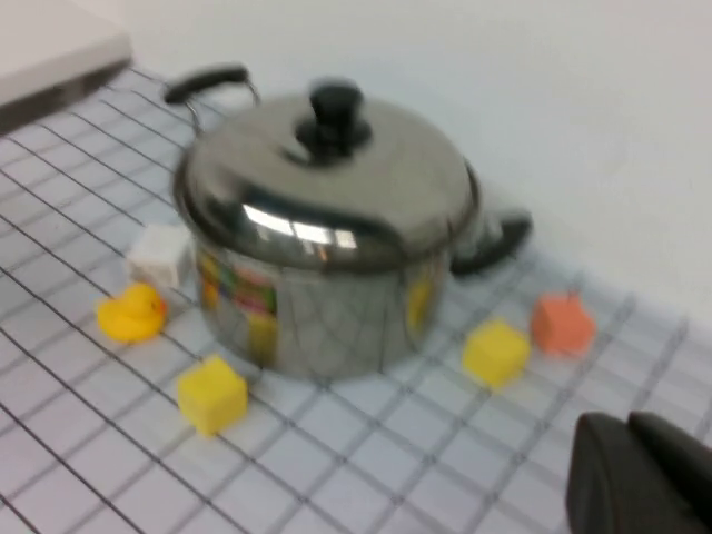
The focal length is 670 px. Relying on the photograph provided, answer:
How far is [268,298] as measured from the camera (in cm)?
43.5

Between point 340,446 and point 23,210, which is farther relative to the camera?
point 23,210

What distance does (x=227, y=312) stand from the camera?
46.7 cm

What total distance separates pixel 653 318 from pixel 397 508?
0.994 ft

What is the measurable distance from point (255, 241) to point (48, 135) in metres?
0.400

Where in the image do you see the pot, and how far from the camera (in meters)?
(322,302), 0.429 meters

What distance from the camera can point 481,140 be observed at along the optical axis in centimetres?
61.7

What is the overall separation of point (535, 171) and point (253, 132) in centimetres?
26.7

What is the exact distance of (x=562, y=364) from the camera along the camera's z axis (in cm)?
52.4

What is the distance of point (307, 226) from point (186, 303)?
0.173 metres

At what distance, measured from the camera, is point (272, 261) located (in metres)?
0.414

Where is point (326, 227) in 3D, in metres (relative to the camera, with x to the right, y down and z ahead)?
(-0.012, -0.029, 0.410)

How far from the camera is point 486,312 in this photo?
56.0 centimetres

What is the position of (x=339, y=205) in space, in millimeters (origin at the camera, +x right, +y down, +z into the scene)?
(-4, -44, 418)

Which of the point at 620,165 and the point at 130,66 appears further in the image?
the point at 130,66

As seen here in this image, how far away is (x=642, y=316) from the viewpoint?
0.580 metres

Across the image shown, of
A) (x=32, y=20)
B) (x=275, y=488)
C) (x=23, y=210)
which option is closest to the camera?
(x=275, y=488)

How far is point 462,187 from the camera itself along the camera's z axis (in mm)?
465
